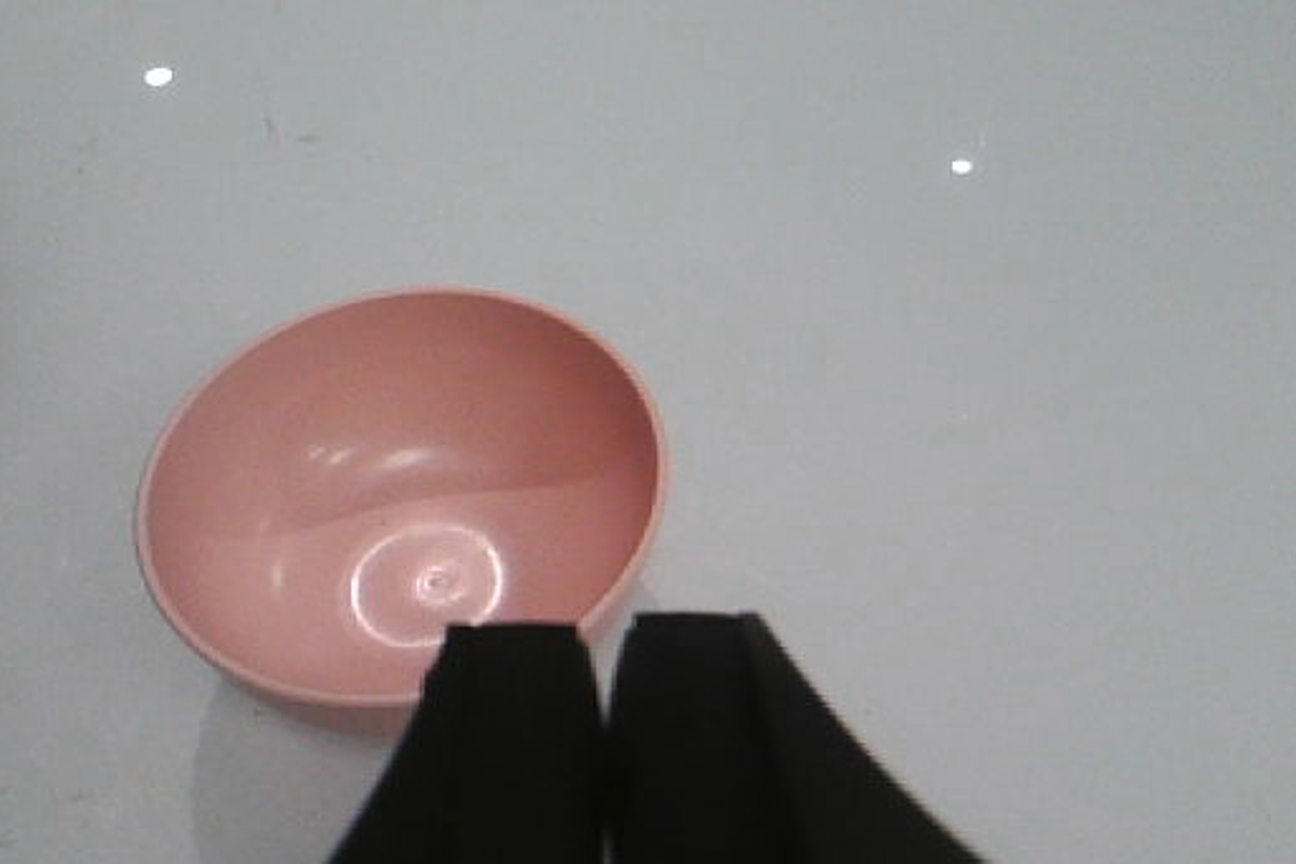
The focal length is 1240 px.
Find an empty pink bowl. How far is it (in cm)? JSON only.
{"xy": [410, 493], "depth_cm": 36.9}
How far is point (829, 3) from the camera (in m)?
0.58
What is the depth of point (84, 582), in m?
0.37
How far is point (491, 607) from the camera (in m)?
0.35
